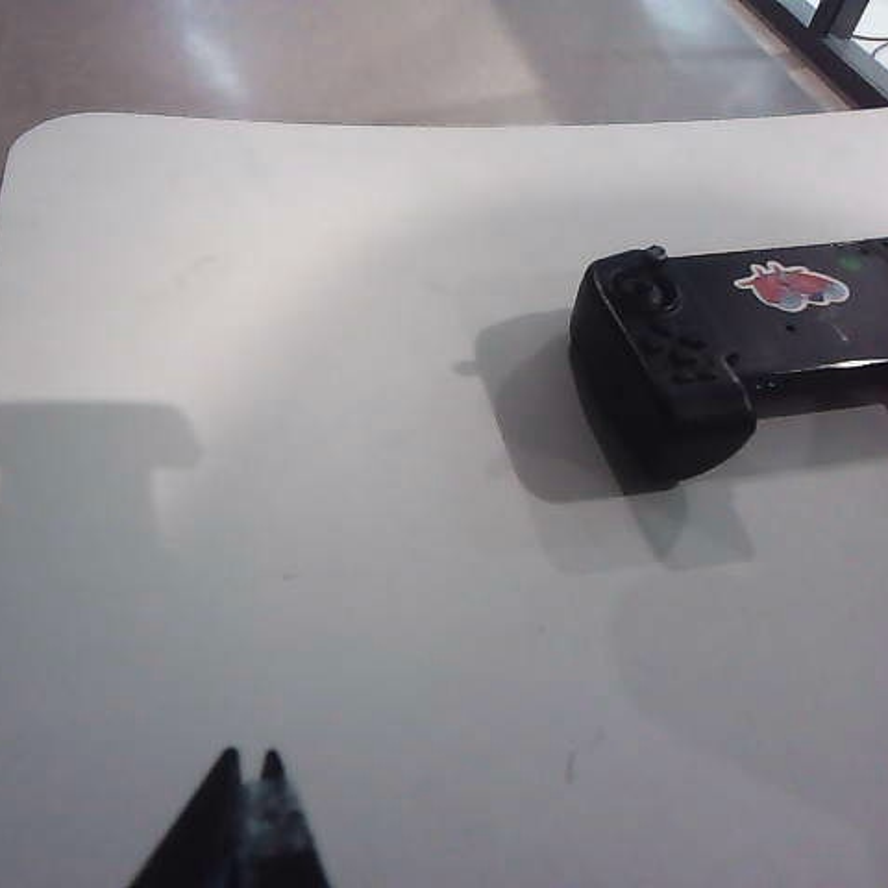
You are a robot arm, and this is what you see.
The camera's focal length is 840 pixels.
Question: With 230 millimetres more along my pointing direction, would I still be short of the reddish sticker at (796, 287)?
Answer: yes

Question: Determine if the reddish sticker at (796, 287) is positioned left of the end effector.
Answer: no

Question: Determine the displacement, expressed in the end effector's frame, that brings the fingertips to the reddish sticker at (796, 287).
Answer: 220 millimetres right / 44 millimetres down / 310 millimetres forward

